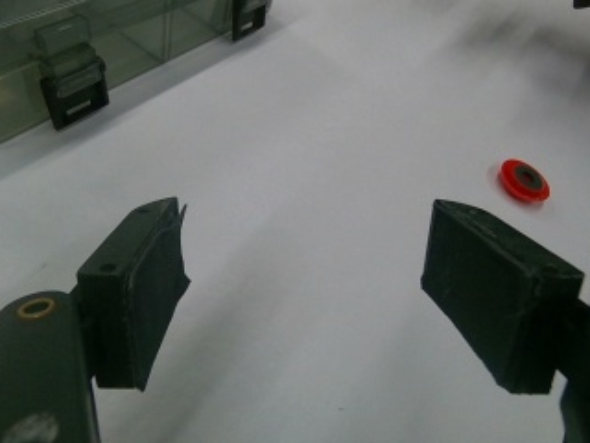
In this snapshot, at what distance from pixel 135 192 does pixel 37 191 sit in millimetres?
37

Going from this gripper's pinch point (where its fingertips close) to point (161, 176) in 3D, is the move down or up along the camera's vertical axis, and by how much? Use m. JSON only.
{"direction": "up", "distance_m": 0.022}

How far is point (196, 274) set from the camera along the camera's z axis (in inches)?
5.95

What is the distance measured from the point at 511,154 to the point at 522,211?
46 millimetres

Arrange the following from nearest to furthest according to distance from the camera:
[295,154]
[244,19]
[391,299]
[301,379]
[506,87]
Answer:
[301,379]
[391,299]
[295,154]
[244,19]
[506,87]

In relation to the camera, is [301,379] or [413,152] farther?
[413,152]

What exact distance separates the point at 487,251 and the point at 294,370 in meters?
0.09

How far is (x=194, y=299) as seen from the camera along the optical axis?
14.5cm

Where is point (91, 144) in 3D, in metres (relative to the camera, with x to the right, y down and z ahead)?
(-0.090, -0.034, 0.169)

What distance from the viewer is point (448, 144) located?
0.796 ft

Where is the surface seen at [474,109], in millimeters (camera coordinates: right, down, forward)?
(118, -73, 272)

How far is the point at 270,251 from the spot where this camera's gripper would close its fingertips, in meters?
0.06

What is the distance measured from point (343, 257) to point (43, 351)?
5.24 inches

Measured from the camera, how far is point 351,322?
0.16m

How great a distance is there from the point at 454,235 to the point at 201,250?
0.319 ft

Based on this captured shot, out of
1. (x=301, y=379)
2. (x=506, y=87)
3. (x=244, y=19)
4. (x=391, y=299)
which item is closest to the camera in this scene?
(x=301, y=379)

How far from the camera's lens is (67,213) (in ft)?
0.49

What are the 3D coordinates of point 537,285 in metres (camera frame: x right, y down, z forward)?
(0.042, 0.011, 0.072)

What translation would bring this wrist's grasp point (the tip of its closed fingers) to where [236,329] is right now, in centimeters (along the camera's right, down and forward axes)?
(-2.2, 3.7, 3.2)

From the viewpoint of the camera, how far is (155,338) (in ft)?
0.27

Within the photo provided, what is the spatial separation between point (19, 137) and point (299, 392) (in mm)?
153

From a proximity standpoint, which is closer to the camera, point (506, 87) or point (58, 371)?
point (58, 371)

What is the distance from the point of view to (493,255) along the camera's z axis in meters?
0.08

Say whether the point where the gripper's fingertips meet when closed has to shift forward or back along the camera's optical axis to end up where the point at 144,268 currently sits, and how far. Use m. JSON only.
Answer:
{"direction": "back", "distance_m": 0.037}

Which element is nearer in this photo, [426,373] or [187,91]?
[426,373]

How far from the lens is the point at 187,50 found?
22.0 cm

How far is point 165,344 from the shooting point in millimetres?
134
